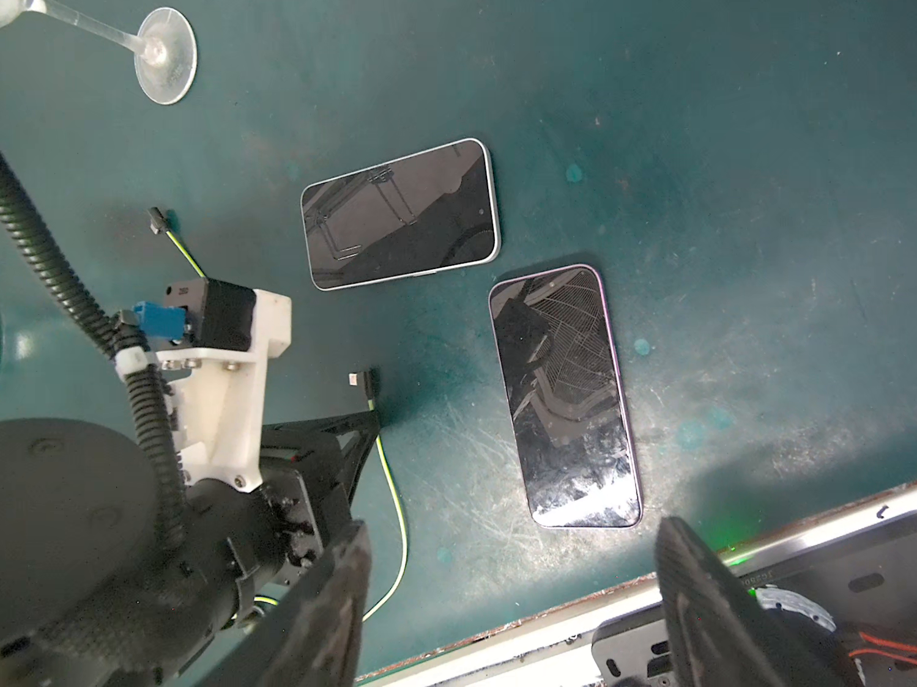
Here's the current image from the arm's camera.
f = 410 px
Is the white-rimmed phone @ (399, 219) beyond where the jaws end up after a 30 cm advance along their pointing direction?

No

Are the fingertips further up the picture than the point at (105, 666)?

Yes.

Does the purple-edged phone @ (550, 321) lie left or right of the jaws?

right

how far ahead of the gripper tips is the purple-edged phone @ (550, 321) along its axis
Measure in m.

That'd be 0.160 m.

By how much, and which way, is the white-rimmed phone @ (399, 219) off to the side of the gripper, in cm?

My estimate is 7.3 cm to the left.

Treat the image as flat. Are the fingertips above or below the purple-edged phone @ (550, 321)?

In the image, the fingertips are below the purple-edged phone @ (550, 321).

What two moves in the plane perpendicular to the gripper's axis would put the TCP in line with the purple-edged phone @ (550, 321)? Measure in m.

The gripper should go 0.026 m to the right and 0.028 m down.

